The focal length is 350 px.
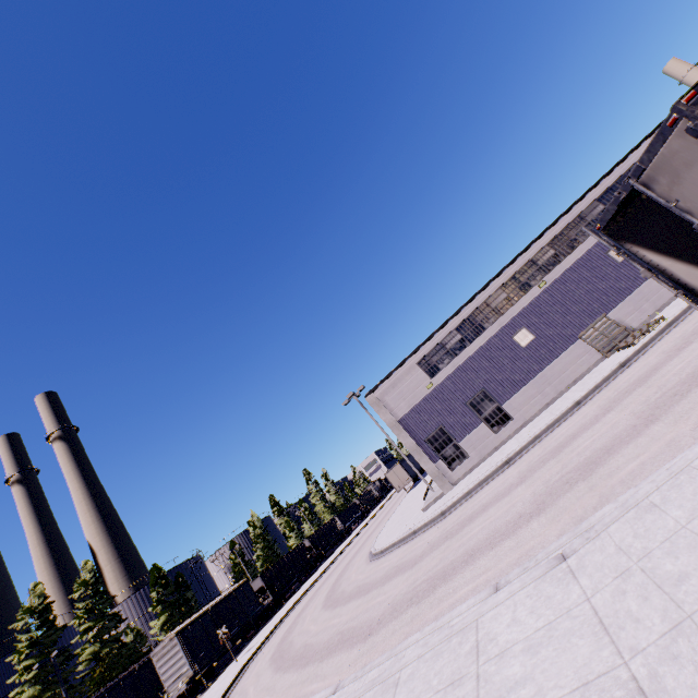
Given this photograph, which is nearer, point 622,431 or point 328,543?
point 622,431

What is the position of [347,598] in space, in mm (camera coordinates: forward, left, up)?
(18469, 87, -13188)

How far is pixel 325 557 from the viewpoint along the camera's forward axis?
54.8 metres

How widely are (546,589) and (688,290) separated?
5.18 m

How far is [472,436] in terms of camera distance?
2158 centimetres

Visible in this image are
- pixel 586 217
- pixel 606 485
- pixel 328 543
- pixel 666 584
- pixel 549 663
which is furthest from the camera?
pixel 328 543

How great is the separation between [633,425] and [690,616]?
295 inches

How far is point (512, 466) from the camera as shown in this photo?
633 inches

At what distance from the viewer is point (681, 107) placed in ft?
11.2

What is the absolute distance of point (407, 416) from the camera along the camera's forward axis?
2302 centimetres

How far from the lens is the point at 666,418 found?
8.38 meters

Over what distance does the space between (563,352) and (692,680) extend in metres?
20.5

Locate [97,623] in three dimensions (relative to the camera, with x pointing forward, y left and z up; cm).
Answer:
(3456, 2490, -2716)

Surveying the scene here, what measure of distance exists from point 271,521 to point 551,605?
267 ft

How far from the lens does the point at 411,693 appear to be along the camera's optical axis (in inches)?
234

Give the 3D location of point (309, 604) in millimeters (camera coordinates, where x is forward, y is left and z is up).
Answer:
(27297, 3114, -20003)

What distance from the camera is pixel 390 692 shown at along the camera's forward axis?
648cm

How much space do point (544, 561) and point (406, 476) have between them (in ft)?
132

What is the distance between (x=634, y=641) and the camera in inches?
145

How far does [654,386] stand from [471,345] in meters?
11.8

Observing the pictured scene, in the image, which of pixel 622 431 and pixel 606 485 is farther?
pixel 622 431

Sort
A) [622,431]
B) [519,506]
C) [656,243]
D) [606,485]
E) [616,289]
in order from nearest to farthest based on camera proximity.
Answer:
1. [656,243]
2. [606,485]
3. [622,431]
4. [519,506]
5. [616,289]

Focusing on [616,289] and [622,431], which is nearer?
[622,431]
